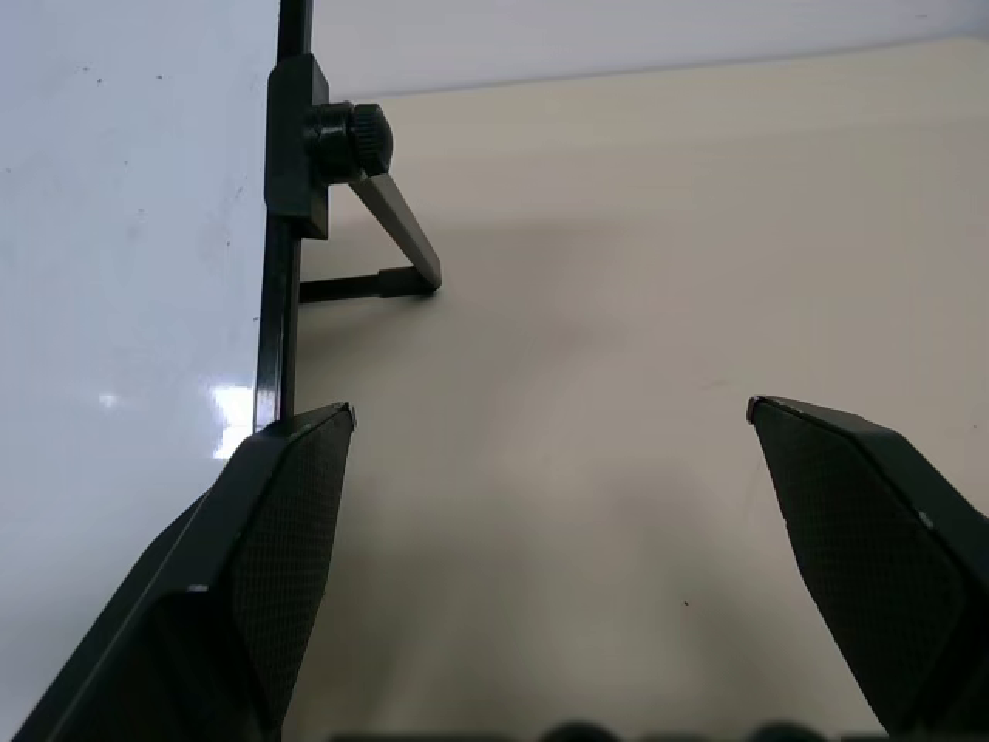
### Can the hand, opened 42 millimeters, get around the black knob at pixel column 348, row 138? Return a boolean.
True

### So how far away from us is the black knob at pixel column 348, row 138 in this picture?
About 4.9 inches

